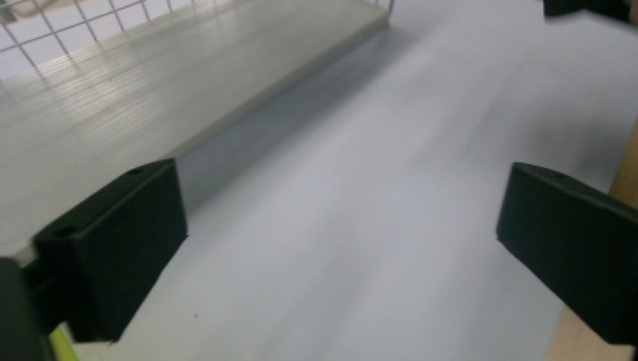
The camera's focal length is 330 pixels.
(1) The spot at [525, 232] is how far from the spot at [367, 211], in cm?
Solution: I'd say 13.2 cm.
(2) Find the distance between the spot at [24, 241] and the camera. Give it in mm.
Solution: Depth: 173 mm.
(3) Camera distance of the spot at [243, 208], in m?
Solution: I'd say 0.209 m.
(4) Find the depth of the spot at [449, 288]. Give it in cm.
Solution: Maybe 18.5 cm.
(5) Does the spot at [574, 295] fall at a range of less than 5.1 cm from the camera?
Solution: no
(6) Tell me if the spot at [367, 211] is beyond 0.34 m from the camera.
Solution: no
